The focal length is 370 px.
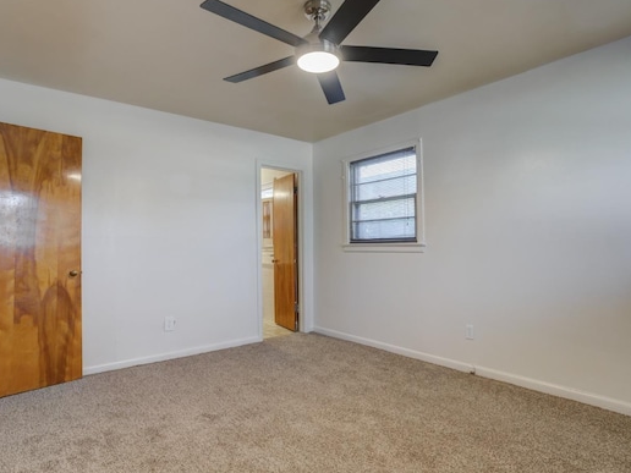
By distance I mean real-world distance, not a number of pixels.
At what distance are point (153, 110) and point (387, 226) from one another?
267 centimetres

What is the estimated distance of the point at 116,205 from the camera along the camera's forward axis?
11.3 ft

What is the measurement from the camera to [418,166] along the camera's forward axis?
3.71m

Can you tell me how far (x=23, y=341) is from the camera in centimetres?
280

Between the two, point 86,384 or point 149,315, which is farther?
point 149,315

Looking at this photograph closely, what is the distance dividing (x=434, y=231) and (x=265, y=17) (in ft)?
7.67

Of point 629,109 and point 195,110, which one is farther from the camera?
point 195,110

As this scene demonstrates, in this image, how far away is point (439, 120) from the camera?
141 inches

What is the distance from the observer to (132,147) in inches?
139

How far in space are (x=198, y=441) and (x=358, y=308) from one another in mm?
2514

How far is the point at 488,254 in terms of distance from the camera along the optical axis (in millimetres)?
3208

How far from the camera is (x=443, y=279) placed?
11.5 ft

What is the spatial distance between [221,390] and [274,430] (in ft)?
2.61

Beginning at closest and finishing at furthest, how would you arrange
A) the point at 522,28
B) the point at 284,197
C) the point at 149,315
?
1. the point at 522,28
2. the point at 149,315
3. the point at 284,197

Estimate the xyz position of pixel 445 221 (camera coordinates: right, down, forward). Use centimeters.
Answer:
(121, -13, 351)

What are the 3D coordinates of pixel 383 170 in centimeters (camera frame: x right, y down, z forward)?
(74, -72, 413)

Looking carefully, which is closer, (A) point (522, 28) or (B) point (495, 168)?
(A) point (522, 28)

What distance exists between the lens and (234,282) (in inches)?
165

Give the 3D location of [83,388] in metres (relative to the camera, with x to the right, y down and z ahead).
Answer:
(-1.85, 1.21, 2.89)

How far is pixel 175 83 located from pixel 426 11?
2003mm

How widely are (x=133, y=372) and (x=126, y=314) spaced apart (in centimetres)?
53

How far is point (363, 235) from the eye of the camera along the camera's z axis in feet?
14.2

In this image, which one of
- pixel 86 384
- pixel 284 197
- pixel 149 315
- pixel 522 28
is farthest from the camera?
pixel 284 197
